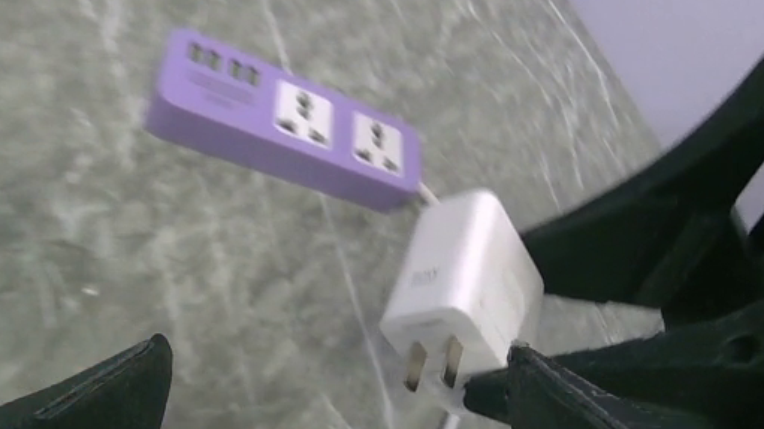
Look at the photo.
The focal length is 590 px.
<question>If the image were rotated 180 degrees, which side of the plug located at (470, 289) would the purple USB power strip be on, left or right?</question>
<answer>right</answer>
<question>To avoid crossing, the arm entering from the image's left edge should take which object, the purple USB power strip or the plug?</question>
<answer>the purple USB power strip</answer>
